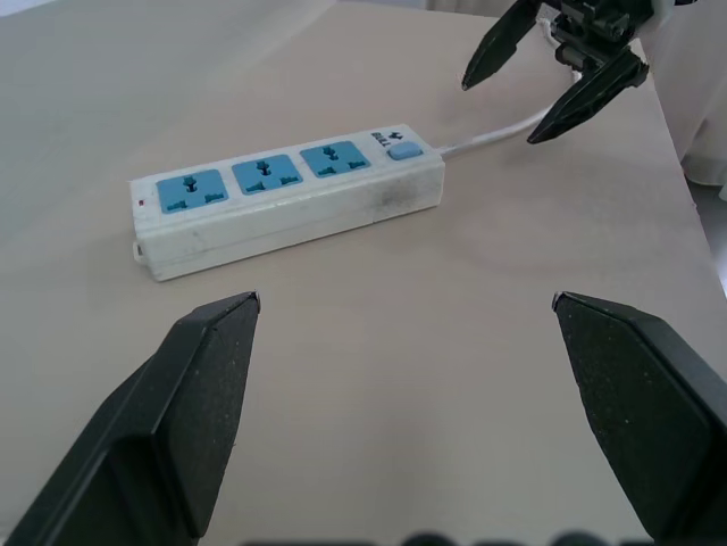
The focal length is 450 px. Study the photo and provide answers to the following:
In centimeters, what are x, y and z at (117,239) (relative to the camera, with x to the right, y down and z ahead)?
(-14.7, -2.0, 26.6)

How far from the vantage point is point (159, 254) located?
229 mm

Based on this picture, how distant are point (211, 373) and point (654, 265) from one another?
0.882ft

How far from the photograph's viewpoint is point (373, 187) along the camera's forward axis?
0.262 metres

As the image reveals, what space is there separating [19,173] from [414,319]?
0.302 m

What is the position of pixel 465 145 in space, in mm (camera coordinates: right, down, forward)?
(78, -99, 343)

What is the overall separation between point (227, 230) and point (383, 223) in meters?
0.096

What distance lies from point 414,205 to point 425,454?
0.524 ft

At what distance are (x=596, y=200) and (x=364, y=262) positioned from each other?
169mm

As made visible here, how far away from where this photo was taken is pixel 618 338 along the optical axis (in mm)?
78

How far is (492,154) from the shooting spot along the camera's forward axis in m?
0.339

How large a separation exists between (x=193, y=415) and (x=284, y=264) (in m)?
0.190

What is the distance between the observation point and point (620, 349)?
0.252ft

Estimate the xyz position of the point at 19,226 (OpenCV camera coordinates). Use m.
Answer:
(-0.213, -0.029, 0.274)

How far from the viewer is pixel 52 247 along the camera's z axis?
0.854 feet

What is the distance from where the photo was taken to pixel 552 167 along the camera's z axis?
327 millimetres

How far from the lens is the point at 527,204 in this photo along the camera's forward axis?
297 mm

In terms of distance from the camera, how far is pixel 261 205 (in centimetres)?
23.8
